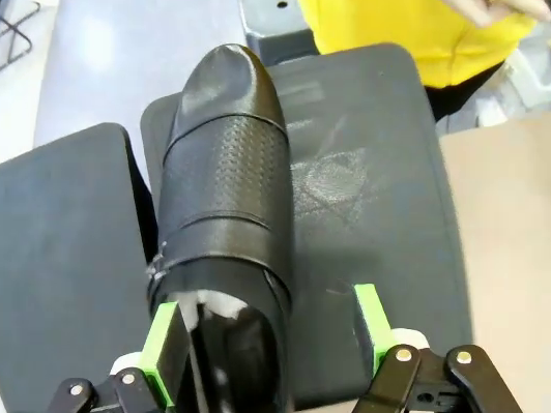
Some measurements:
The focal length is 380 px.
<question>If you measured from the camera, would point (106, 25) or the stand at (374, 185) be closer?
1. point (106, 25) 2. the stand at (374, 185)</question>
<answer>2</answer>
<question>Camera-wise, point (28, 79) or the shoe at (224, 207), which is closer?
1. the shoe at (224, 207) 2. point (28, 79)</question>
<answer>1</answer>
<question>How far is point (347, 176) to the stand at (374, 185)? Roughly is fine.</question>
<answer>20 mm</answer>
<question>how far is the shoe at (224, 207) from point (106, 25) in real life
1. 2117 mm 2. 1233 mm</question>
<answer>1</answer>
<question>Checking: how far is point (526, 258) from my camera right now?
1. 164 mm 2. 45 mm 3. 314 mm 4. 86 mm</question>
<answer>3</answer>
<question>Point (500, 296) or point (347, 176), which one's closer?
1. point (500, 296) 2. point (347, 176)</question>
<answer>2</answer>
<question>If you measured straight from point (500, 296) to point (28, 79) with a ruler, what would you get?
1. 4419 mm 2. 2311 mm 3. 1209 mm 4. 8450 mm</question>
<answer>2</answer>
<question>What's the as-the-crow-flies distance from point (271, 94) to point (40, 222)?
1. 217 mm 2. 370 mm</question>
<answer>1</answer>
